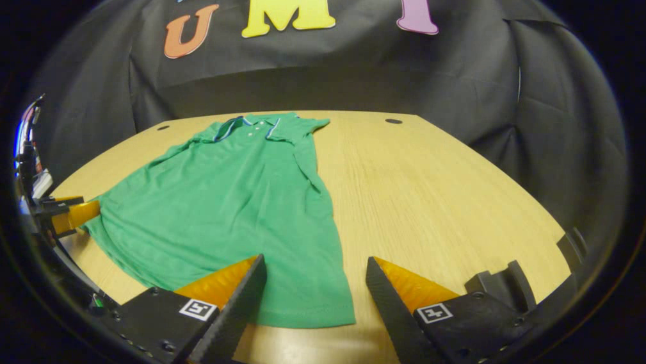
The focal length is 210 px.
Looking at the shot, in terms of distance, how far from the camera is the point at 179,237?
0.560 feet

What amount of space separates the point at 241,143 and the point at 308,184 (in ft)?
0.787

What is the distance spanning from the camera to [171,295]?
0.215 feet

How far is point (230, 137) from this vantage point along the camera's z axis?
1.523 ft

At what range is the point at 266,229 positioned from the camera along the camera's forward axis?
19.8 centimetres

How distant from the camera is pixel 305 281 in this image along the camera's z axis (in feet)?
0.485

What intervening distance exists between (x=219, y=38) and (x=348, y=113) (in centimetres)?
63.0

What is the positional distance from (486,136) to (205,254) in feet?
2.973

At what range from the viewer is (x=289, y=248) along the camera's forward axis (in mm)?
177

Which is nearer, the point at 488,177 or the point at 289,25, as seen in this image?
the point at 488,177

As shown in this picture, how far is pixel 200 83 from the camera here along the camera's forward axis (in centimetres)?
61.7

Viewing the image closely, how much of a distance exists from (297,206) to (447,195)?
20.9cm

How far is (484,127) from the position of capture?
574mm

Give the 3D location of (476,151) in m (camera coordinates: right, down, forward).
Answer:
(0.612, -0.129, 0.639)

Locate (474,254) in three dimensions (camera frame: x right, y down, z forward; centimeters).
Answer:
(15.9, 8.8, 15.9)

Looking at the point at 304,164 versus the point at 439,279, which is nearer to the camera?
the point at 439,279

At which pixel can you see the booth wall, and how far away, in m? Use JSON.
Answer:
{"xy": [484, 99], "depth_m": 0.526}
